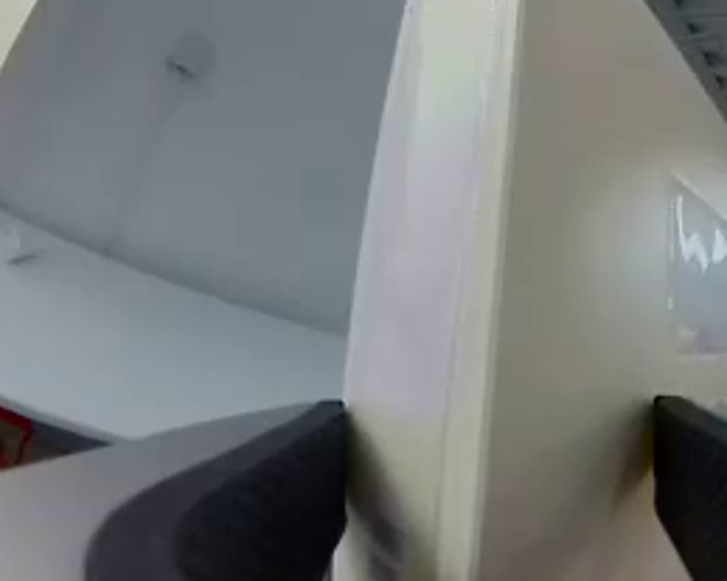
Q1. whats closer to the camera the spot at pixel column 501, row 211 or the spot at pixel column 332, row 26
Tell me briefly.
A1. I'd say the spot at pixel column 501, row 211.

Q2. Can you measure the spot at pixel column 501, row 211 to the spot at pixel column 259, row 158? Tell me briefly.
A2. Approximately 110.4 centimeters.

Q3. What's the distance to the spot at pixel column 186, row 183 from the camera position? Tell me briefly.
A3. Approximately 103.9 centimeters.

